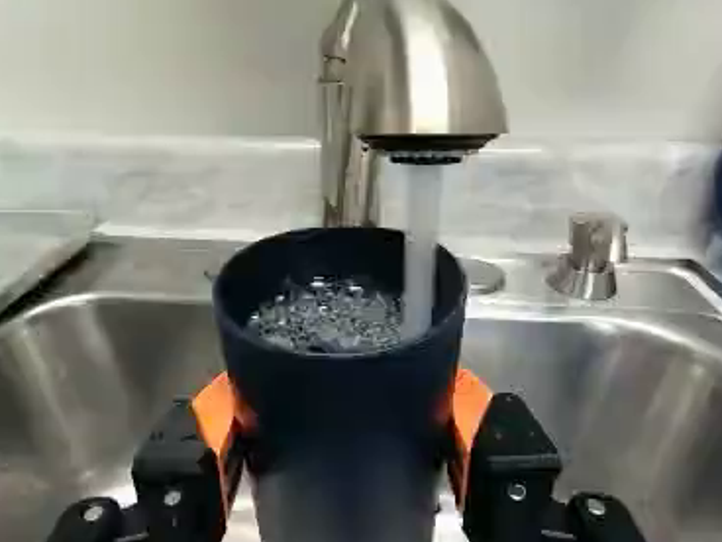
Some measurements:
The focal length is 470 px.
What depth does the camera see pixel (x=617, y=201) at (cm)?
Approximately 44.9 cm.

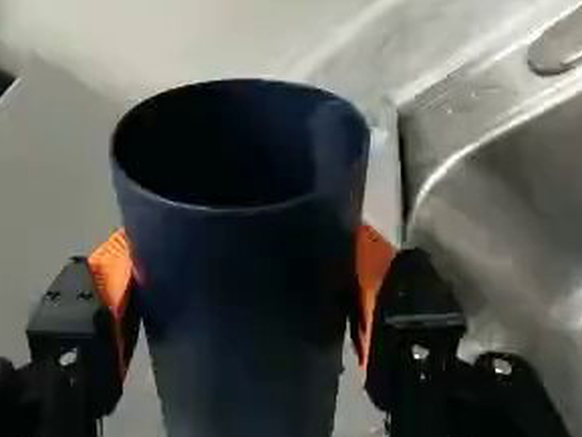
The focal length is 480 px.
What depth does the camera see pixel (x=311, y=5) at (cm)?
Approximately 47.6 cm.

